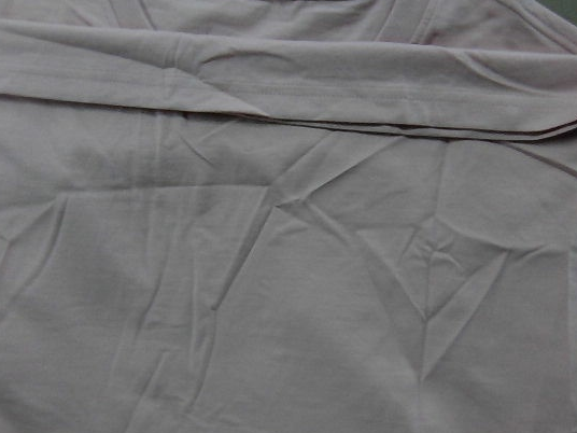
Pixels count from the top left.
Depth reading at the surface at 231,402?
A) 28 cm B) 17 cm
A

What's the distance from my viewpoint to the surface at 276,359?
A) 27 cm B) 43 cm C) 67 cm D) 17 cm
A

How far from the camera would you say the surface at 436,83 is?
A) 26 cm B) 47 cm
A

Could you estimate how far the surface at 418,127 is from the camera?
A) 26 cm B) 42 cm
A

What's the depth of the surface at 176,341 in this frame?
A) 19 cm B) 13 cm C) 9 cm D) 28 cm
D

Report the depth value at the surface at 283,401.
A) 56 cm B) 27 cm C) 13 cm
B

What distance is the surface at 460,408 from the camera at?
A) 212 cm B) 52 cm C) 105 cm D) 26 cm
D

